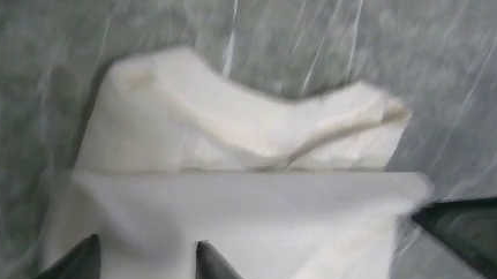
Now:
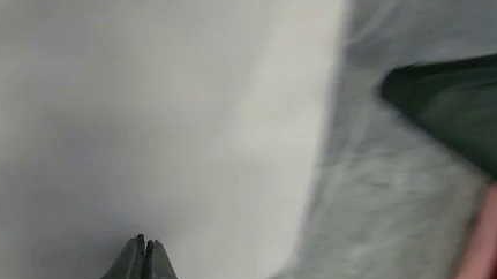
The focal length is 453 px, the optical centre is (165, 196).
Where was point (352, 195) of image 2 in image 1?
out of view
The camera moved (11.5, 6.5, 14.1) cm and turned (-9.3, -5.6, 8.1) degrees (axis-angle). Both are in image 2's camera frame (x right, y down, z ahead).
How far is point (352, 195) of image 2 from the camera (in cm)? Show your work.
Same point in image 1: out of view, so can't triangulate
Depth ≈ 27.6 cm
